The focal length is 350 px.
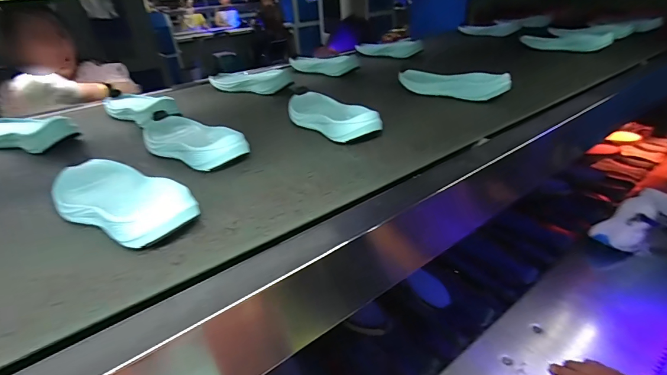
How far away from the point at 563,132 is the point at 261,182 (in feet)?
3.923

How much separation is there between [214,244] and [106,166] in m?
0.221

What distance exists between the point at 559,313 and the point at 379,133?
570mm

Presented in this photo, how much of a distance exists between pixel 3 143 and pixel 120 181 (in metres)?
0.353

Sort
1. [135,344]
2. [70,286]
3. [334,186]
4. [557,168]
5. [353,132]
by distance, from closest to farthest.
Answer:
1. [135,344]
2. [70,286]
3. [334,186]
4. [353,132]
5. [557,168]

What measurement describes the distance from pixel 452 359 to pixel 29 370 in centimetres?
68.3

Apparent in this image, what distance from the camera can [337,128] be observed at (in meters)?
0.522

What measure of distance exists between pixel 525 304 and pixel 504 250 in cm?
23.8

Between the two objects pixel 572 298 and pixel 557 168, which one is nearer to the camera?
pixel 572 298

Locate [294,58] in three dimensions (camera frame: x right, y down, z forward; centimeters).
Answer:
(-11.3, -37.6, 103.2)

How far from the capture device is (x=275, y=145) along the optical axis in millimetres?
548

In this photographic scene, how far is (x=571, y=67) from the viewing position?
3.527 ft

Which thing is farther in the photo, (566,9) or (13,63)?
(566,9)

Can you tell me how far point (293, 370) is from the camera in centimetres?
64.4

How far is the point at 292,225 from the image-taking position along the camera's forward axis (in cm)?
35.9

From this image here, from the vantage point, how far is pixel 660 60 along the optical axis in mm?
865

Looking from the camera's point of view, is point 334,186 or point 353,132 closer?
point 334,186

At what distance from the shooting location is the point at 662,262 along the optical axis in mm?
860

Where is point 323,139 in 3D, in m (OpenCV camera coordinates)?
(-0.015, -0.075, 0.551)

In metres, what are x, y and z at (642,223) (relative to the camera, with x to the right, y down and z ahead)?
(0.782, 0.091, 0.893)

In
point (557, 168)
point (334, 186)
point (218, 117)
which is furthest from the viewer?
point (557, 168)

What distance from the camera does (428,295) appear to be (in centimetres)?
81.7

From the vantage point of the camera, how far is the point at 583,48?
101.0 cm
